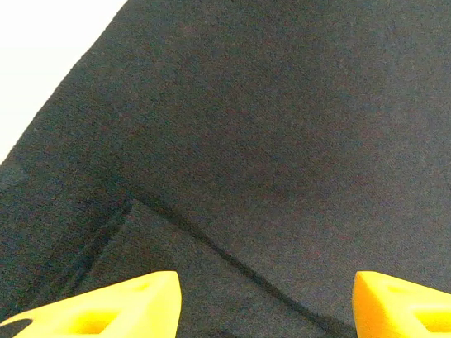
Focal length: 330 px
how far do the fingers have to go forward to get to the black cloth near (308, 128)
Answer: 0.042 m.
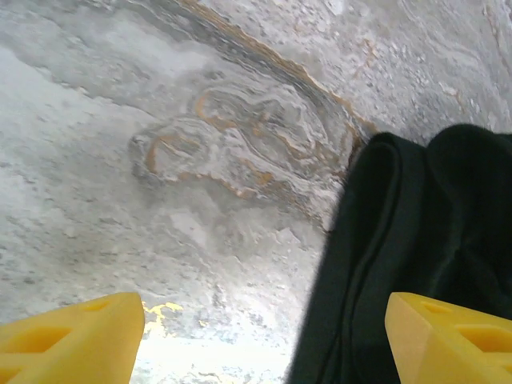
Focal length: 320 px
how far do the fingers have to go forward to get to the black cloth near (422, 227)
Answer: 0.061 m.
